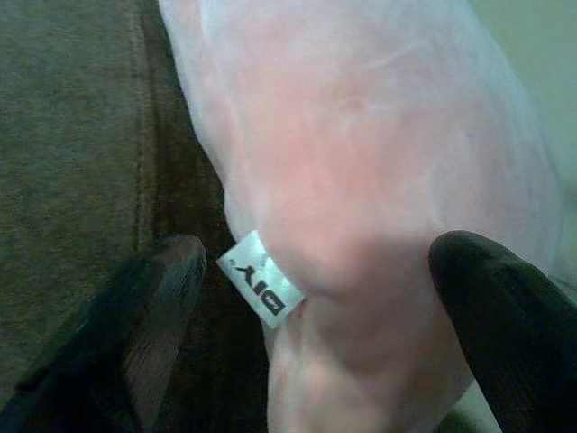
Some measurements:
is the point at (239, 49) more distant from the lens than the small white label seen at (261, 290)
yes

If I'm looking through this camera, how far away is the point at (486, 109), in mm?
143 mm

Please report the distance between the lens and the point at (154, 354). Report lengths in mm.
71 mm

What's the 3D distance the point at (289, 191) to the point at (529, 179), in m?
0.106 m

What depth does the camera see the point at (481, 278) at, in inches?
3.1 in

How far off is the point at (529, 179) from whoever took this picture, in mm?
150 mm

